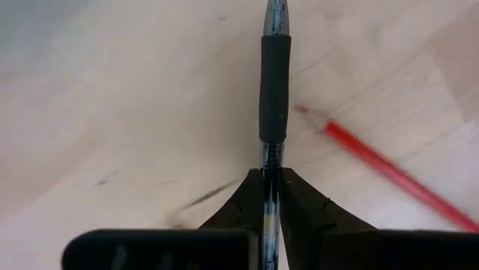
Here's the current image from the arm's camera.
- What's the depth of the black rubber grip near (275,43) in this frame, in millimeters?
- 80 mm, roughly.
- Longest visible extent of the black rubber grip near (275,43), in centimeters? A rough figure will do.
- Looks like 4 cm.
